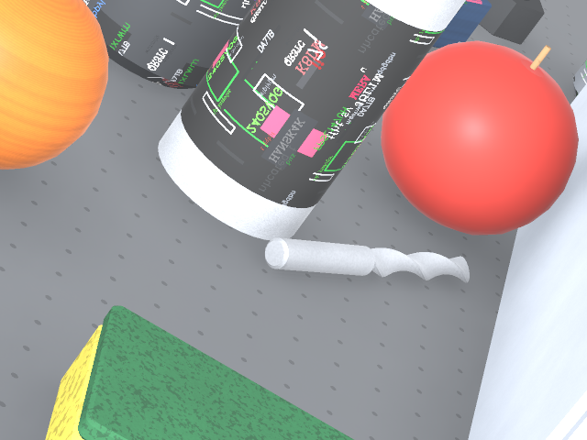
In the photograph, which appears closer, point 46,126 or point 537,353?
point 46,126

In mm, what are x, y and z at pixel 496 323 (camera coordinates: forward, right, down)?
(776, 74, 38)

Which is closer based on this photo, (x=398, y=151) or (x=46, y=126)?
(x=46, y=126)

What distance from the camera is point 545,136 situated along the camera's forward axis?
0.787 meters

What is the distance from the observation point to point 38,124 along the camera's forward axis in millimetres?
616

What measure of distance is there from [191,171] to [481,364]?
123 mm

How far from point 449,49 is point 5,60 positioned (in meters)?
0.244

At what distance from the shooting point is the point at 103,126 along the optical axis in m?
0.718

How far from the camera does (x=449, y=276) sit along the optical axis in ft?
2.586

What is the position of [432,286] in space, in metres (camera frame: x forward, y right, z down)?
(0.771, 0.050, 0.024)

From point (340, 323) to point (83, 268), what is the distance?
107mm

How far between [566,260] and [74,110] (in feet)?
0.643

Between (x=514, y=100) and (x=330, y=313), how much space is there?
129mm

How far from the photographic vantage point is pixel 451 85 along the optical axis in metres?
0.787

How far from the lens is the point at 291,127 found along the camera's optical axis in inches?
27.42

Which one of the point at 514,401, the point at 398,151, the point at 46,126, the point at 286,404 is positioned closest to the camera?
the point at 286,404

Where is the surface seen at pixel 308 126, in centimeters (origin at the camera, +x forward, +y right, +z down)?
(69.6, 0.5, -3.1)

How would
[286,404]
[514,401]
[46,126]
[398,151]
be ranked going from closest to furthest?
1. [286,404]
2. [46,126]
3. [514,401]
4. [398,151]

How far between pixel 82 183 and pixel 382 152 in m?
0.174

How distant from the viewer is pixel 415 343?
0.725 metres

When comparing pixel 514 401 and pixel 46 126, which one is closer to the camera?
pixel 46 126

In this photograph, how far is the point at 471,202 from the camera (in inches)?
31.08

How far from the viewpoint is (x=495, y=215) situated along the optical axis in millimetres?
795
